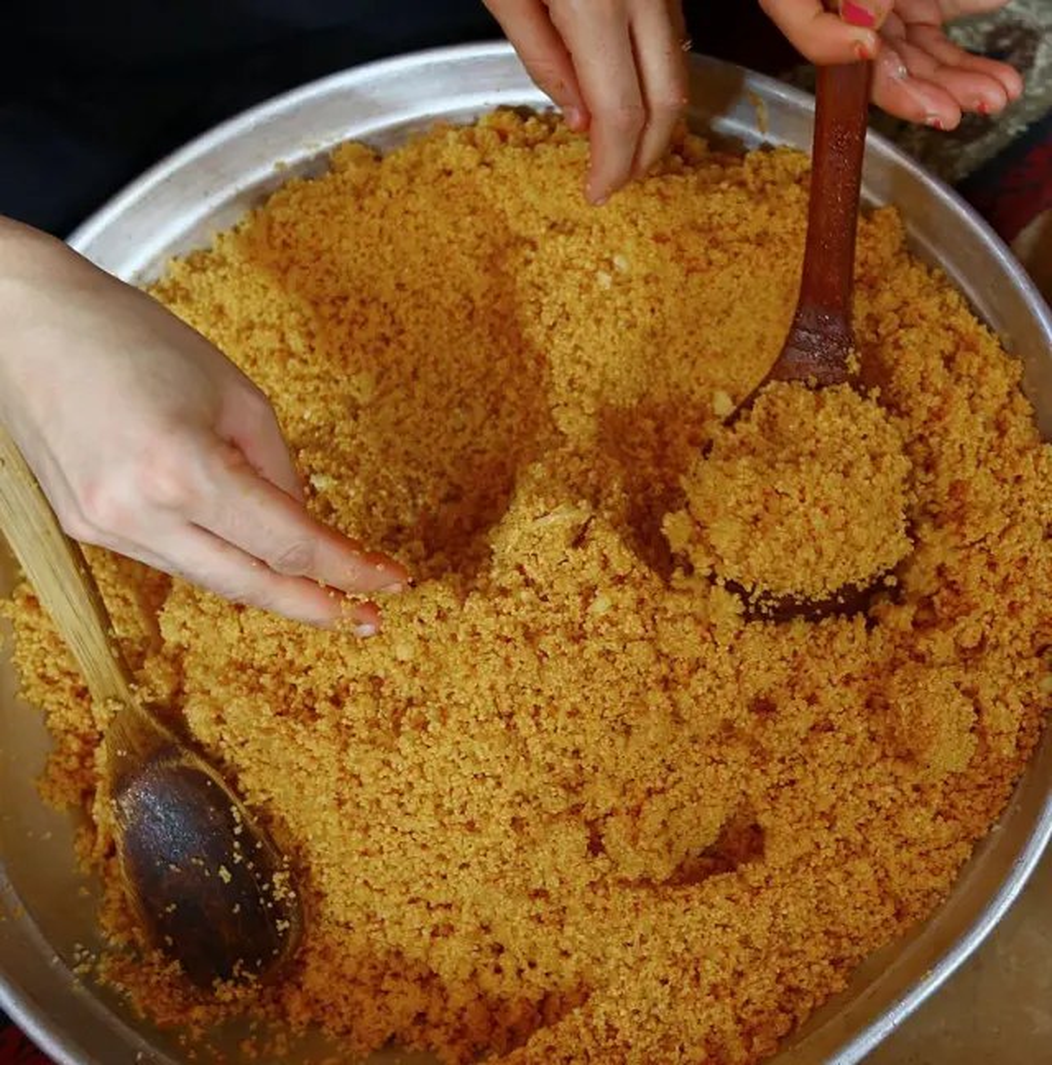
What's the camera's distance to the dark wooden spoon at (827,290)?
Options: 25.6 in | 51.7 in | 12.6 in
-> 25.6 in
